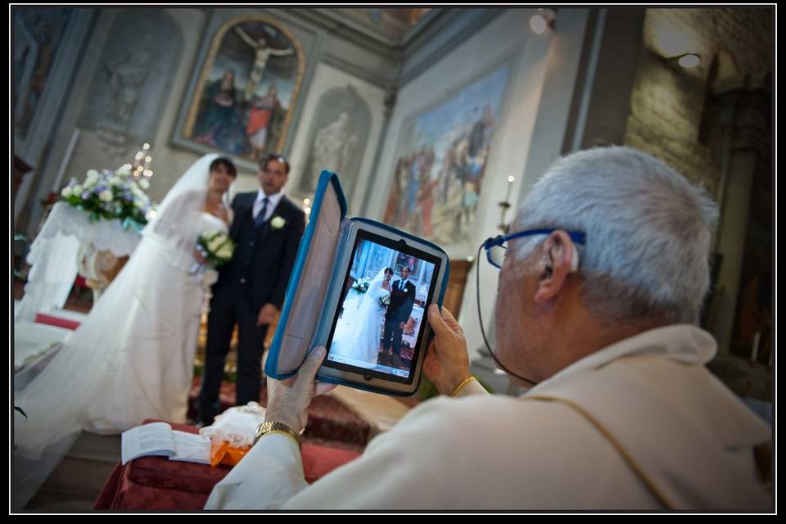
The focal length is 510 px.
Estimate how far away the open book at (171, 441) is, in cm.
177.6
